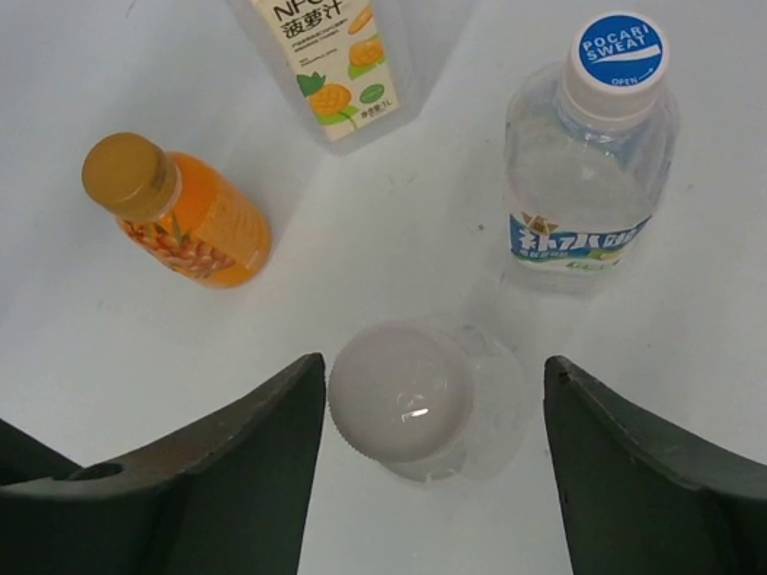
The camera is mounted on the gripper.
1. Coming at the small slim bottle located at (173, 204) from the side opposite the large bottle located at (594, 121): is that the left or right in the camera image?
left
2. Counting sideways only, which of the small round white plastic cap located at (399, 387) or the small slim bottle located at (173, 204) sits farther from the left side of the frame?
the small round white plastic cap
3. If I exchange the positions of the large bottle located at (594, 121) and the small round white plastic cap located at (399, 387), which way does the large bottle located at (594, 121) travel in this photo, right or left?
left
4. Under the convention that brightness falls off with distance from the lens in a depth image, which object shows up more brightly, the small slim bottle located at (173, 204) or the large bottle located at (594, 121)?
the large bottle
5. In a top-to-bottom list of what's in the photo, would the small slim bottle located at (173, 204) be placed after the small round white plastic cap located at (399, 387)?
no
